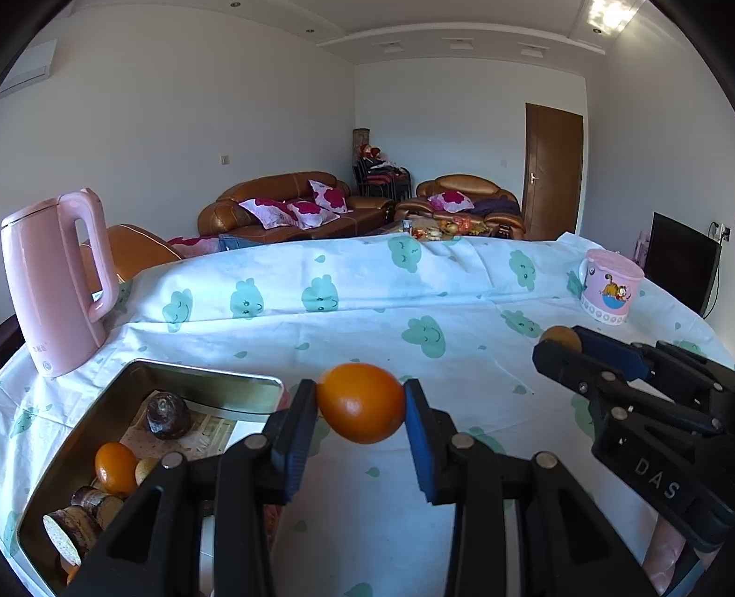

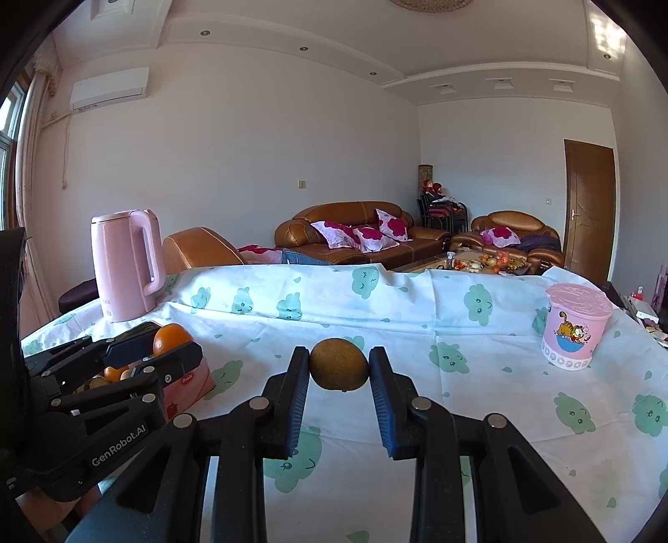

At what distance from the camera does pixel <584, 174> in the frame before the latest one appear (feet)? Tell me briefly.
Maybe 9.4 feet.

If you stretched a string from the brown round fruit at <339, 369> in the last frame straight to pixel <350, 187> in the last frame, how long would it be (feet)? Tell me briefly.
Close to 10.9 feet.

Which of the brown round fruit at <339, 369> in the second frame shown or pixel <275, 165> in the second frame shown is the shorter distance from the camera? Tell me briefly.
The nearer one is the brown round fruit at <339, 369> in the second frame shown.

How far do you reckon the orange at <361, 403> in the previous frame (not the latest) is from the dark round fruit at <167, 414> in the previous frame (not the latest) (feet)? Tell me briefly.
0.5 feet

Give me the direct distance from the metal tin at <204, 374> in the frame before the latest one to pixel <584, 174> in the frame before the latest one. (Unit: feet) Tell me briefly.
About 15.0 feet apart.

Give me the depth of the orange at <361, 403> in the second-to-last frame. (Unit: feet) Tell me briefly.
Close to 0.3 feet.

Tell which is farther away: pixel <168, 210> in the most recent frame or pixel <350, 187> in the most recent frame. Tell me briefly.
It's pixel <350, 187> in the most recent frame.

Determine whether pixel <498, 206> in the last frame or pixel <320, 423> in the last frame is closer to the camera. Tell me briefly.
Pixel <320, 423> in the last frame, by the look of it.

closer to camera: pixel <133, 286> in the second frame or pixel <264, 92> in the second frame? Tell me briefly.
Should be pixel <133, 286> in the second frame.

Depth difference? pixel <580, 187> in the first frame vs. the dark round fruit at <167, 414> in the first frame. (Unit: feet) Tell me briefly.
It's 9.3 feet deeper.

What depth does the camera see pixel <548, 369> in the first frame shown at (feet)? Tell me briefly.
Close to 0.4 feet.

